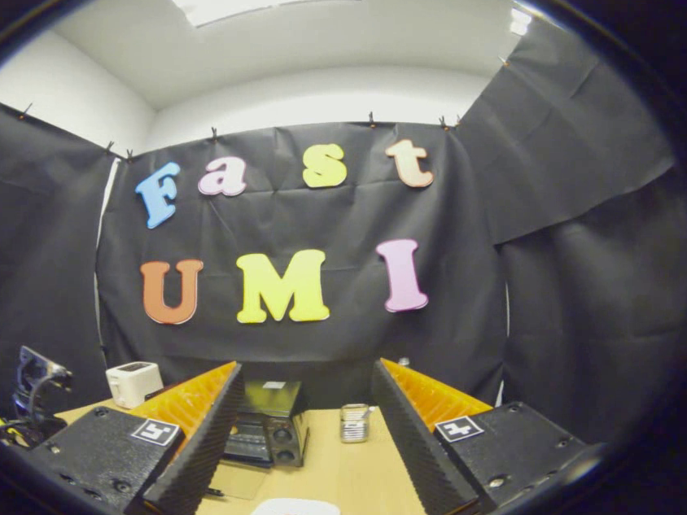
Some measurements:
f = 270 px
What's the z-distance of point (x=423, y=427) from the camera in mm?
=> 82 mm.
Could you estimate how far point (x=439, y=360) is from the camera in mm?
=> 908 mm.
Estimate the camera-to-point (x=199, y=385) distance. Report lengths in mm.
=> 109 mm.
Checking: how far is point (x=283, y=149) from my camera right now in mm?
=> 1150 mm.
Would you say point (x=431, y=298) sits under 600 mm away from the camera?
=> No.
